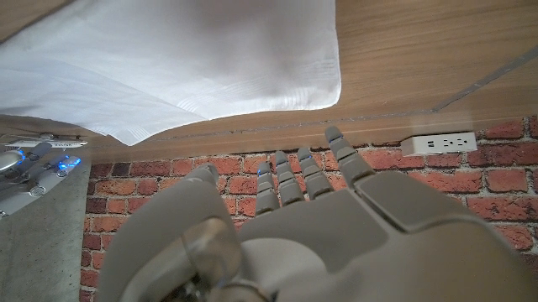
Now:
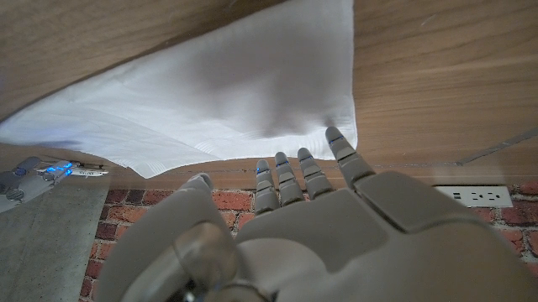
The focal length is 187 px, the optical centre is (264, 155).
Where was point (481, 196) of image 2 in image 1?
[451, 143]
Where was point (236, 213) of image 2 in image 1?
[227, 177]
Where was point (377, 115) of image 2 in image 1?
[360, 58]
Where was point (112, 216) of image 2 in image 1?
[99, 191]
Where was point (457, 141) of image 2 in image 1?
[434, 85]
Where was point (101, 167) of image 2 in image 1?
[78, 137]
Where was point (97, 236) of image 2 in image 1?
[87, 211]
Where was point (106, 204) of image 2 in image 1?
[91, 179]
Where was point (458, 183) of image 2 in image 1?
[433, 132]
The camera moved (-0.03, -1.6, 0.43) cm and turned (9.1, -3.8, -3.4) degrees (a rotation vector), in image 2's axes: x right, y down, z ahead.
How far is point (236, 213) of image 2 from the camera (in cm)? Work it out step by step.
Same point in image 1: (227, 177)
Lens distortion: small
With the camera's turn undone = (227, 177) rotated by (-9.1, 3.8, 3.4) degrees = (237, 206)
Parallax in y = 206 - 213 = -7 px, too small to triangulate
Depth by eye ≈ 67.3 cm
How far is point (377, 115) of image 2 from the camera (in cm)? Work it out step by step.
Same point in image 1: (360, 58)
Lens distortion: small, but non-square pixels can throw off triangulation
Depth by eye ≈ 18.1 cm
